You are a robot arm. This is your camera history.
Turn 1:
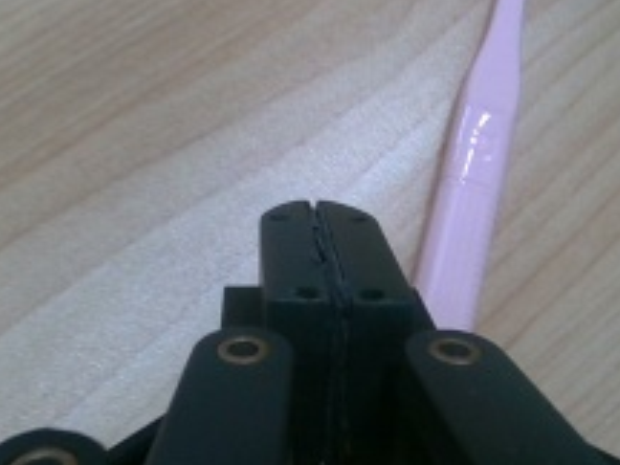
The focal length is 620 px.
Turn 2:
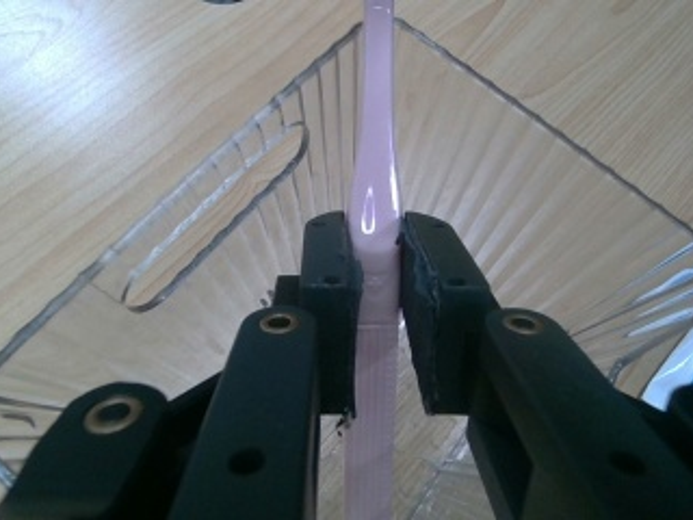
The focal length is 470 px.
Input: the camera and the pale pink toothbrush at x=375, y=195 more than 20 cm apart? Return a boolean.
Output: false
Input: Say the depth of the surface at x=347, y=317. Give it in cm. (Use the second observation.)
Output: 8.0 cm
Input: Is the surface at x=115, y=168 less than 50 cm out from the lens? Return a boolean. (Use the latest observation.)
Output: true
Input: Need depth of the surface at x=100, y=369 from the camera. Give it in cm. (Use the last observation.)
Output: 18.5 cm
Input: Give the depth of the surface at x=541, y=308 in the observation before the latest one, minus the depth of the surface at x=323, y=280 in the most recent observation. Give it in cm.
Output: 4.6 cm
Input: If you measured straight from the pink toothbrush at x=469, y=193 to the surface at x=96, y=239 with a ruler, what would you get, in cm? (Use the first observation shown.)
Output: 7.6 cm
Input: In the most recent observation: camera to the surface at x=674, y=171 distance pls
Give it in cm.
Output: 22.8 cm
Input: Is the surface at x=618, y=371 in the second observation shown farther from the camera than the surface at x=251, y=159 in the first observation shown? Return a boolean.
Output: true
